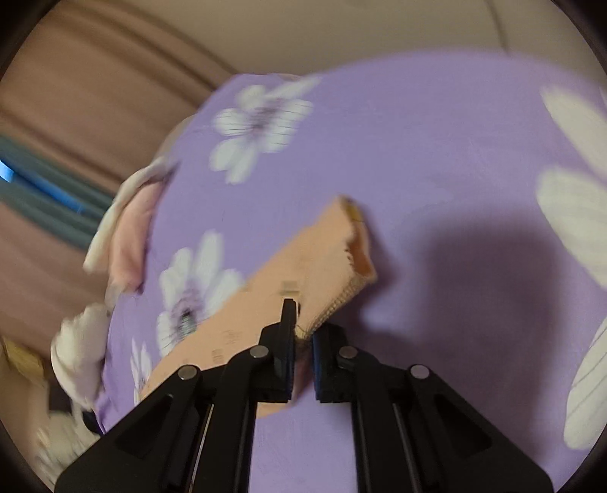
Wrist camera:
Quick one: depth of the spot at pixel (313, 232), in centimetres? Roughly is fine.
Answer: It's 16 cm away.
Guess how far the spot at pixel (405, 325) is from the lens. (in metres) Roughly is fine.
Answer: About 0.11 m from the camera.
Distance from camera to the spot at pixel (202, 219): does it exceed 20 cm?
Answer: yes
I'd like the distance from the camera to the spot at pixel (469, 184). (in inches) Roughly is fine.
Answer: Around 4 in.
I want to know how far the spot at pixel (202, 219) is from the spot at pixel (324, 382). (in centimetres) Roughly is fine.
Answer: Close to 33 cm.
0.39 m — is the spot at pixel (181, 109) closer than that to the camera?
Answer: no
